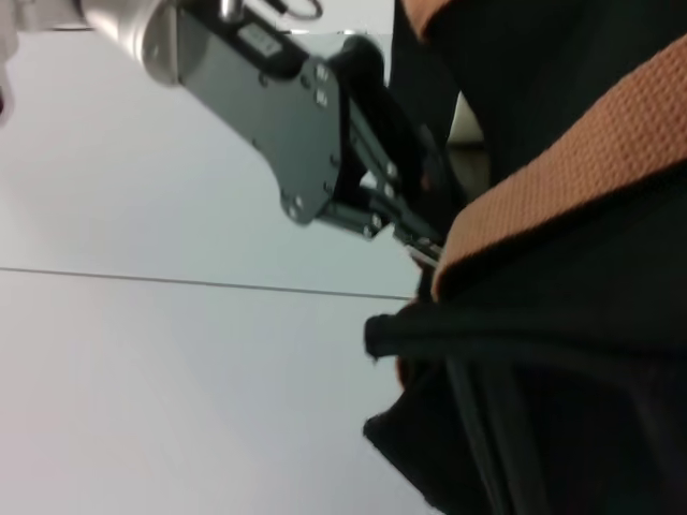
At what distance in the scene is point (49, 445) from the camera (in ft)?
1.935

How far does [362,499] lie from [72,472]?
25.3 cm

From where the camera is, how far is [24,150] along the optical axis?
2.518ft

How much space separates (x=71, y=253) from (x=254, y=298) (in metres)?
0.208

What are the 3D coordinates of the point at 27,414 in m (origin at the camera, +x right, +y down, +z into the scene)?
(-0.283, 0.142, 0.607)

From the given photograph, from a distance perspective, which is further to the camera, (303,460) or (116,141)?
(116,141)

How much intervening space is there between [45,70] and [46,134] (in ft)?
0.359

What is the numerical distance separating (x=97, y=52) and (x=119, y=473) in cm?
53.7

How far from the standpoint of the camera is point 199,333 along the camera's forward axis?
635 millimetres

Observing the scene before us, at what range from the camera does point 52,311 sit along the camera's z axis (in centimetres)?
66.0

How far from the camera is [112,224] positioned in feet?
2.317

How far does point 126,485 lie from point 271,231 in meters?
0.277

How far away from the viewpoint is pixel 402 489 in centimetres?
54.8

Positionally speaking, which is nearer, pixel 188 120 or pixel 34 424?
pixel 34 424

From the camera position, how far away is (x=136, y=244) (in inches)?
27.24

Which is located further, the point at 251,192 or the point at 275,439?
the point at 251,192

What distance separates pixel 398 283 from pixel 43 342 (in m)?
0.351

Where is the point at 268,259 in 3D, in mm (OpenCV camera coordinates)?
(-69, -1, 669)

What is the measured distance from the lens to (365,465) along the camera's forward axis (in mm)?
559

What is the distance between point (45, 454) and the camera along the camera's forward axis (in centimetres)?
58.6

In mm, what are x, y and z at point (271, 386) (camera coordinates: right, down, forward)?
(-60, 116, 601)
